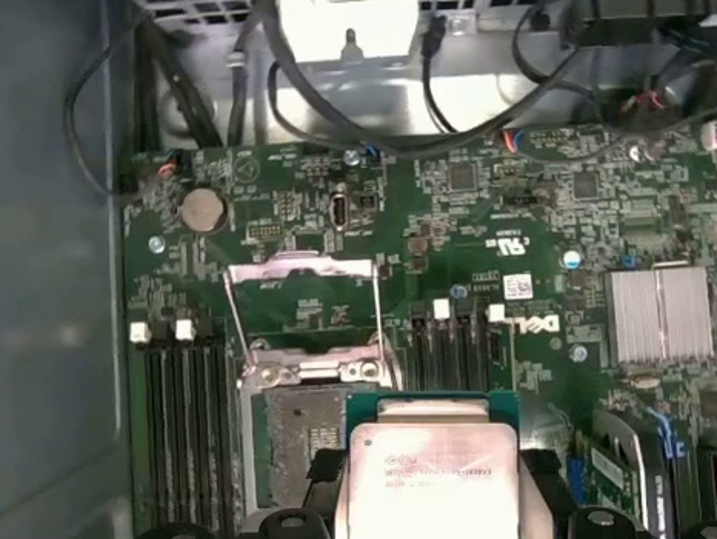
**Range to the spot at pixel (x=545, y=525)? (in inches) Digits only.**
4.9

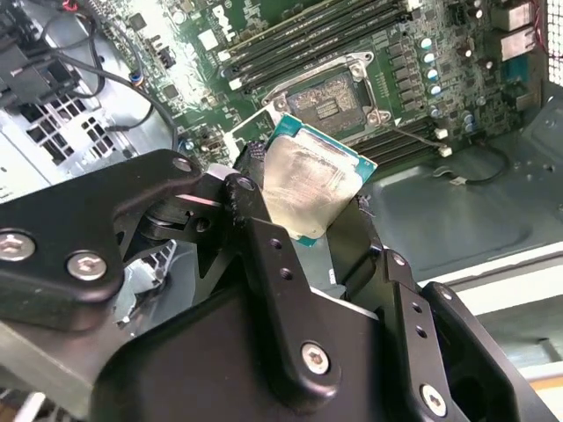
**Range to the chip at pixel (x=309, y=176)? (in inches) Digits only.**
5.6

